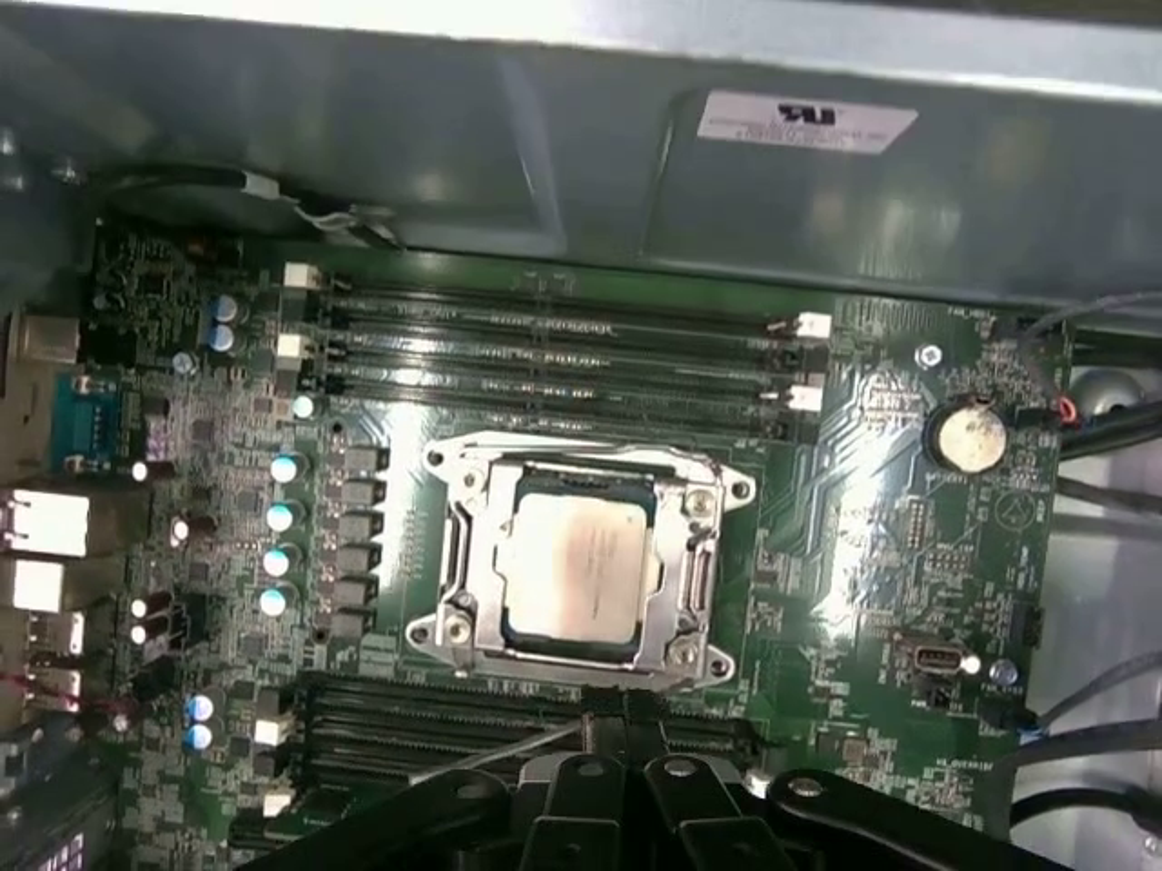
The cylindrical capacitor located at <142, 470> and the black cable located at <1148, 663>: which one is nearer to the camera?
The black cable is closer to the camera.

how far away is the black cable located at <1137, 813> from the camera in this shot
232 millimeters or so.

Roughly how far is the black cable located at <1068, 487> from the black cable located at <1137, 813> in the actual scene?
~109 millimeters

